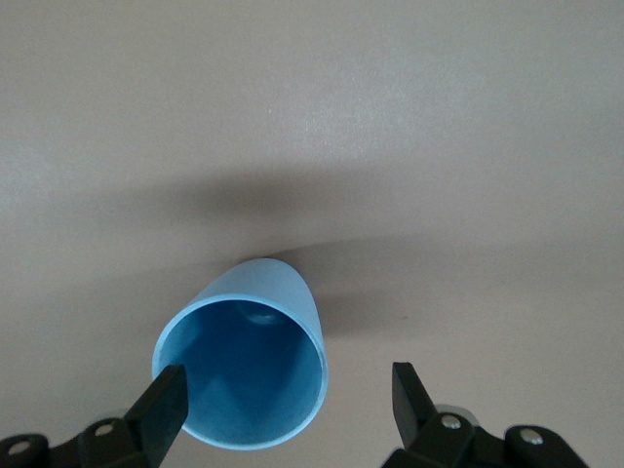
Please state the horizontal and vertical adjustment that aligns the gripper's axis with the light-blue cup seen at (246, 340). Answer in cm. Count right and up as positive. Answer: -3.5, -2.2
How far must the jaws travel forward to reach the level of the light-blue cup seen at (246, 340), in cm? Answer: 9.1
